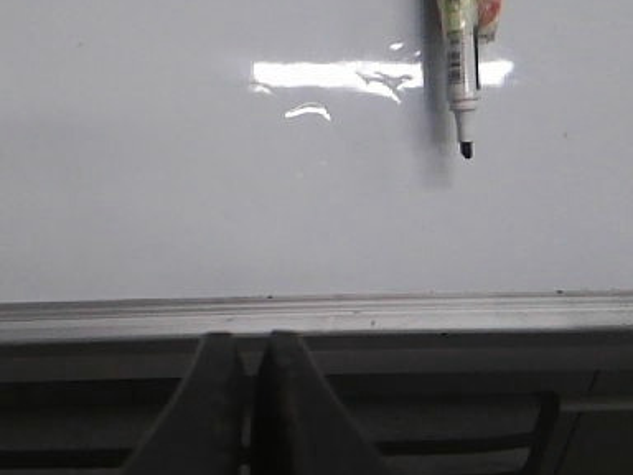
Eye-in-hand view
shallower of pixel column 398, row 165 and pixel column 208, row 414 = pixel column 208, row 414
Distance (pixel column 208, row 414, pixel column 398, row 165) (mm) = 298
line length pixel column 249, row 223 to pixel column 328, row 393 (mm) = 282
